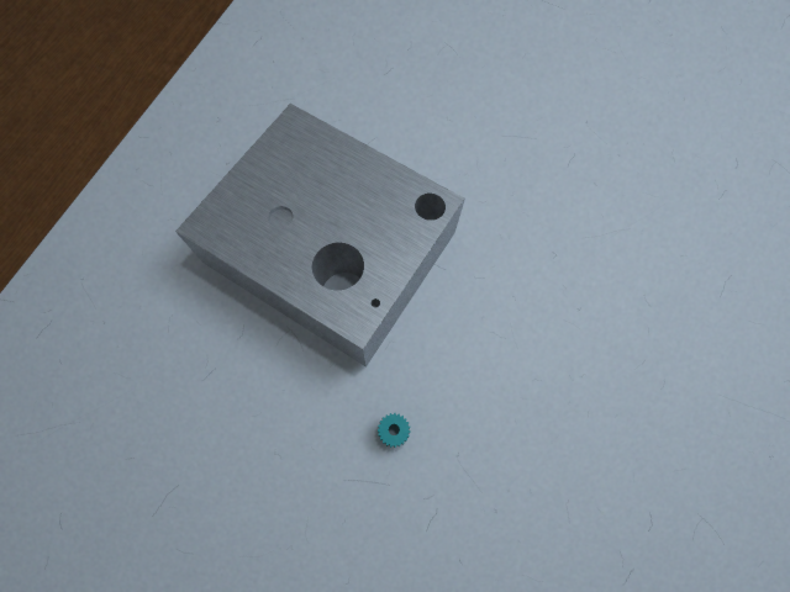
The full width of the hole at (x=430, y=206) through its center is 2.5cm.
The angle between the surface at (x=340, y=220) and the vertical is 90°.
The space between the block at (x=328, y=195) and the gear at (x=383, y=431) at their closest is 4.4cm.
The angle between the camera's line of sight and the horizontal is 70°.
